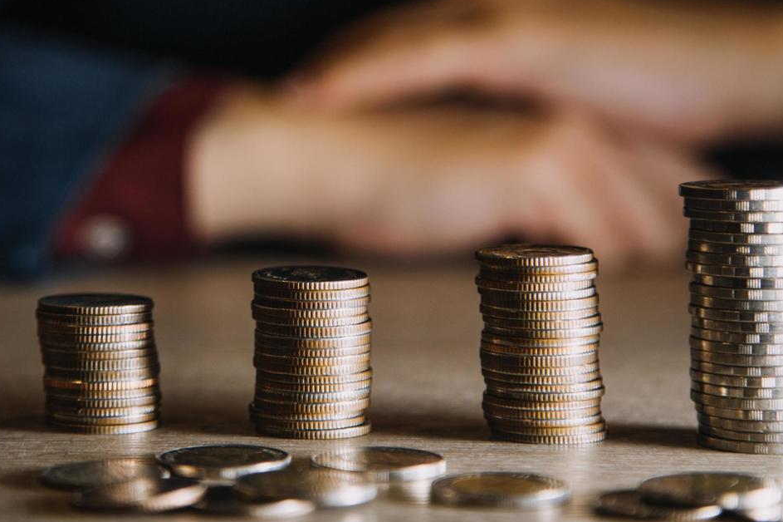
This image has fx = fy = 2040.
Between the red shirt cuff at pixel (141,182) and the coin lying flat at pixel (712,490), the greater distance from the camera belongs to the red shirt cuff.
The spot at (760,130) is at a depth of 65cm.
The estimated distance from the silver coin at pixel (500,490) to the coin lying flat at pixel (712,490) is 4cm.
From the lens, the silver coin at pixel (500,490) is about 35cm away.
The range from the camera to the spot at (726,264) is 38cm.
